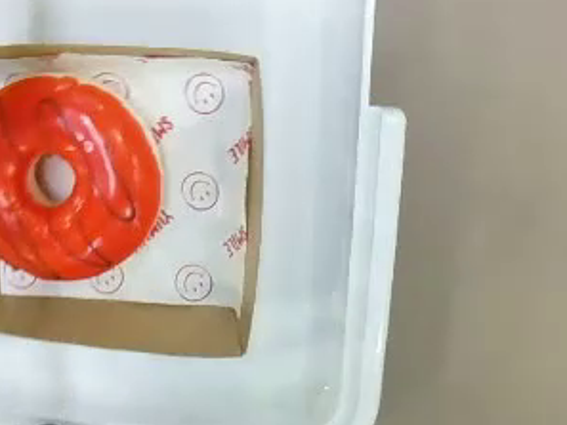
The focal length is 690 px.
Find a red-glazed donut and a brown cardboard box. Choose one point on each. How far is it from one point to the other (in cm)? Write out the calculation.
Red-glazed donut: at (42, 117), depth ≈ 27.0 cm
Brown cardboard box: at (94, 323), depth ≈ 31.8 cm
Offset in the image plane ≈ 8.8 cm
Depth offset = 31.8 - 27.0 = 4.8 cm
Distance = √(offset in the image plane² + depth offset²) = √(8.8² + 4.8²) = 10.0 cm
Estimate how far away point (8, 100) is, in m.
0.27
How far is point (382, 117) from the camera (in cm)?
26.6
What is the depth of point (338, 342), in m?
0.32
